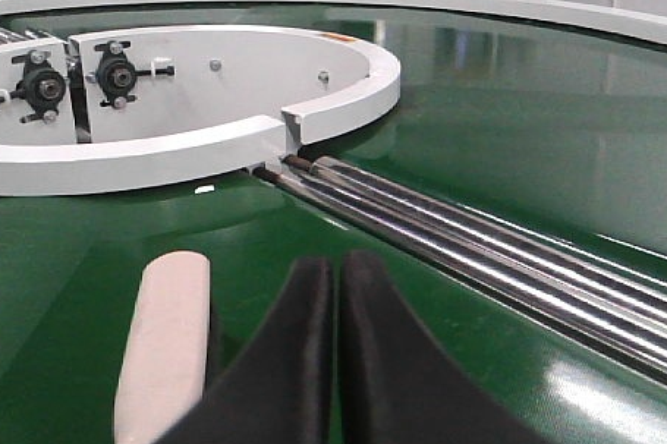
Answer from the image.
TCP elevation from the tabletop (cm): 18.9
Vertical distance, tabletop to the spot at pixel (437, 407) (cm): 20.4
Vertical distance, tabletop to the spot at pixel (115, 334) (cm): 0.0
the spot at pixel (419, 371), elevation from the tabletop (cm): 20.3
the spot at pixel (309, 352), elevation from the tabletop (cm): 20.2
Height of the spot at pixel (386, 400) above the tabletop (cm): 20.4
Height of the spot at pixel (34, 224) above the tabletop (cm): 0.0
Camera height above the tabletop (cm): 25.6
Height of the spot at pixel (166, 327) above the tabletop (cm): 5.8
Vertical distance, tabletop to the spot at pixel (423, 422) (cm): 20.4
